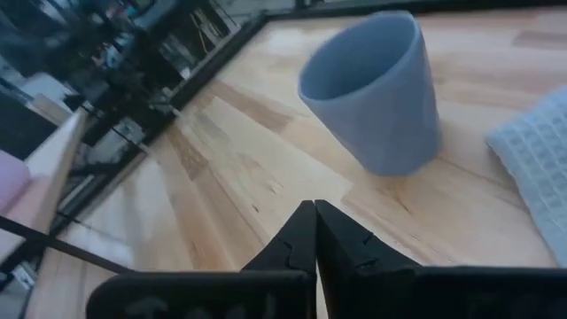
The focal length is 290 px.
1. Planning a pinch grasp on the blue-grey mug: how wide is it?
approx. 7.5 cm
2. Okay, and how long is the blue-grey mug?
approx. 12.2 cm
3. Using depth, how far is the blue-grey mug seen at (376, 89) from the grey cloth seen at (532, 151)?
approx. 9.7 cm
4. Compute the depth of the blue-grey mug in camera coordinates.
approx. 16.6 cm
